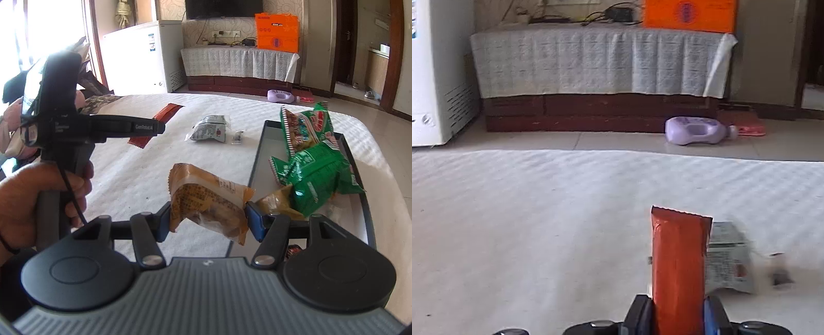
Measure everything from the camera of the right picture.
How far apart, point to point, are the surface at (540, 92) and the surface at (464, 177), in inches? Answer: 65.7
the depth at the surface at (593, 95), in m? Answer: 2.115
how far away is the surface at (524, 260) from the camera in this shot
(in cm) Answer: 36.3
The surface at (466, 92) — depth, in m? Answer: 2.226
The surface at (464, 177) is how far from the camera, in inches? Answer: 20.8
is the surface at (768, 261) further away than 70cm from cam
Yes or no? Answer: No
